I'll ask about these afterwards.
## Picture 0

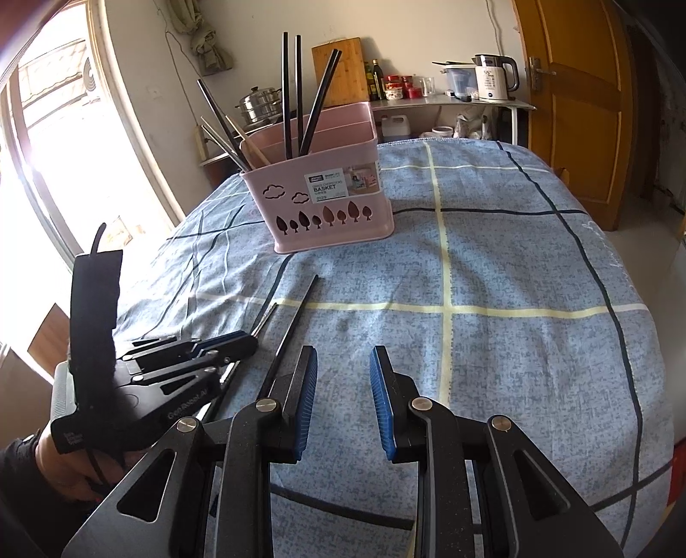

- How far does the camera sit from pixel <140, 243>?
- I'd estimate 108 in.
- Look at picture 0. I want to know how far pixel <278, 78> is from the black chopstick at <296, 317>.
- About 70 in.
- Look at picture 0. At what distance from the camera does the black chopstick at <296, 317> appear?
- It's 9 in away.
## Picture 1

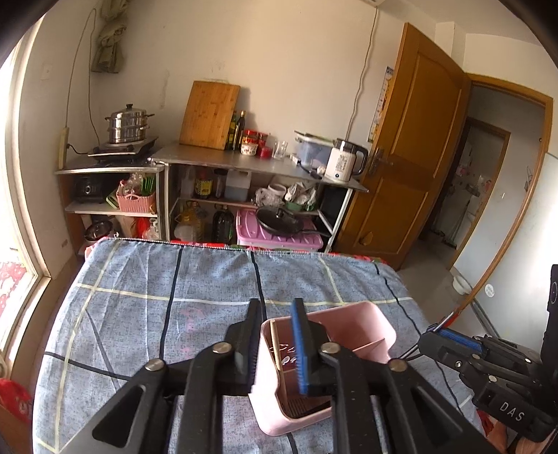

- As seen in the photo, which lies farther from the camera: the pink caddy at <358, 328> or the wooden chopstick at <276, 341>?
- The pink caddy is more distant.
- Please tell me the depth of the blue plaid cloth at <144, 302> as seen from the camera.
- Around 12 in.
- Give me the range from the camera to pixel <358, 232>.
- It's 60 in away.
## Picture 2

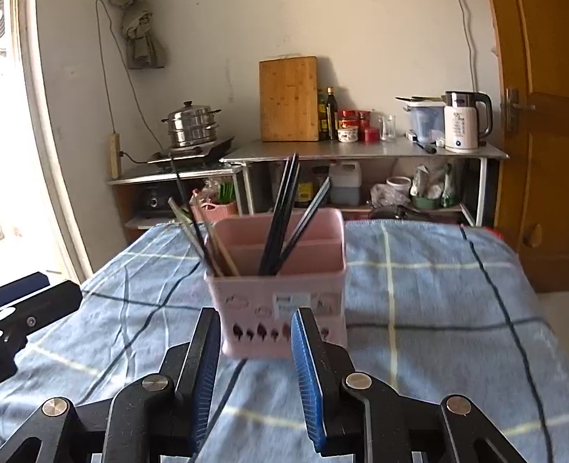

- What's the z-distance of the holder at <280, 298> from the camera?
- It's 13 in away.
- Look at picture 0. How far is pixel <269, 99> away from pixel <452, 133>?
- Roughly 42 in.
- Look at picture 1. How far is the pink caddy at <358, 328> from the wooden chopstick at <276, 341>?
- I'd say 5 in.
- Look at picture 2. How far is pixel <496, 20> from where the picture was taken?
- Roughly 38 in from the viewpoint.
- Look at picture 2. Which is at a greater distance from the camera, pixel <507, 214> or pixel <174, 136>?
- I'd go with pixel <174, 136>.
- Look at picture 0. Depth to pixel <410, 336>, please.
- About 7 in from the camera.
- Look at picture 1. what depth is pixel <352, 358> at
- Pixel <352, 358> sits about 3 in away.
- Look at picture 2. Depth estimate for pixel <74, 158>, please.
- Estimated at 52 in.
